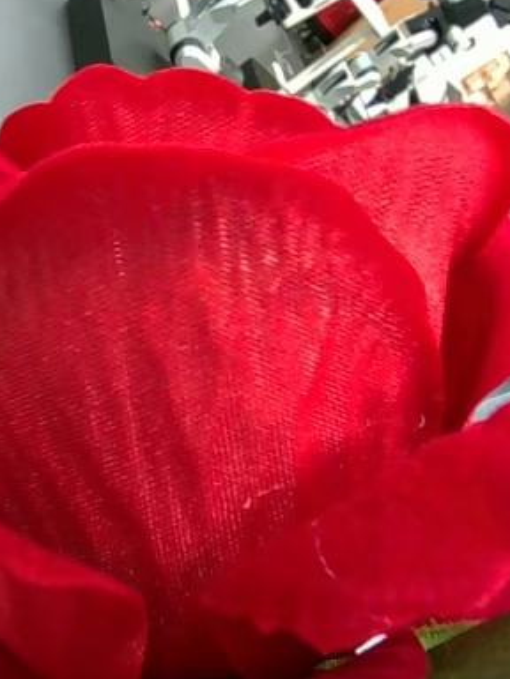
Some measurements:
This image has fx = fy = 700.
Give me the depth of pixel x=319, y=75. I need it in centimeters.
about 415 centimetres
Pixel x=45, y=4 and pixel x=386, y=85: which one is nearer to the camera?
pixel x=45, y=4
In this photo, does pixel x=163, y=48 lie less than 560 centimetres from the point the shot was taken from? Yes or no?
yes
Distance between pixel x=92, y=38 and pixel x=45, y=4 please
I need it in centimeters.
about 28 centimetres
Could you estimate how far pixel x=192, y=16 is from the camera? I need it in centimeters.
about 268 centimetres
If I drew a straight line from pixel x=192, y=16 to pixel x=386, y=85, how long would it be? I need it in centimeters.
about 151 centimetres
